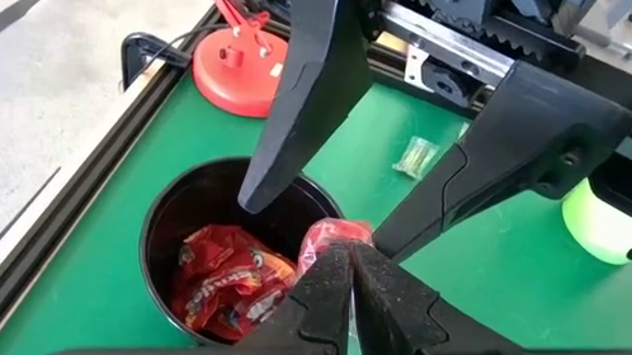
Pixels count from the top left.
Operator: So how far away from us is the surface at (362, 284) in this picture?
(a) 4.1 cm
(b) 19.0 cm
(c) 8.8 cm
(d) 1.9 cm
Robot: c
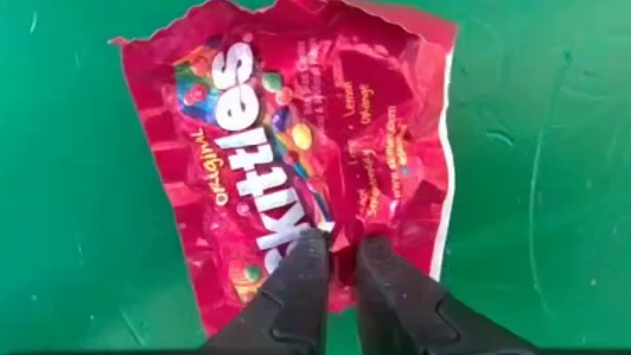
Operator: So how far away from us is the surface at (330, 82) in this picture?
(a) 18.4 cm
(b) 9.0 cm
Robot: b
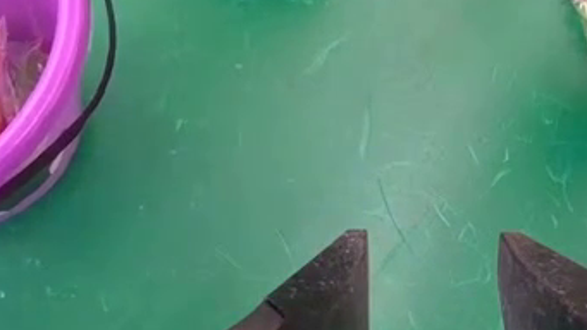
Operator: So how far away from us is the surface at (145, 114) in this picture?
(a) 17.7 cm
(b) 33.8 cm
Robot: b
